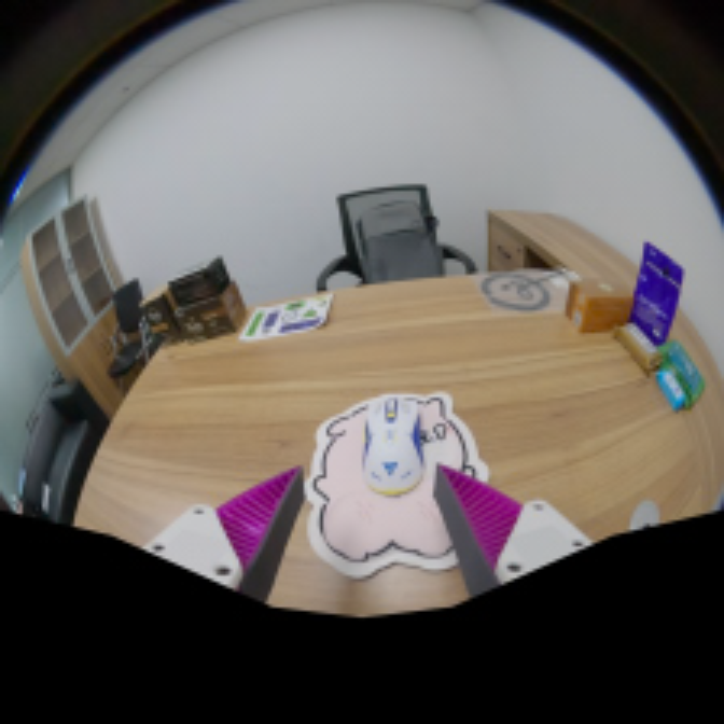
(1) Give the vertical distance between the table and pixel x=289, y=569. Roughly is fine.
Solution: 0 centimetres.
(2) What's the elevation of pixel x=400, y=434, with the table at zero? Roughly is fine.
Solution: 4 centimetres.
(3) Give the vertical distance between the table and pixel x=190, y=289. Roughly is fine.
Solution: 13 centimetres.
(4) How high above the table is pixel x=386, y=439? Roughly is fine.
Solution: 4 centimetres.
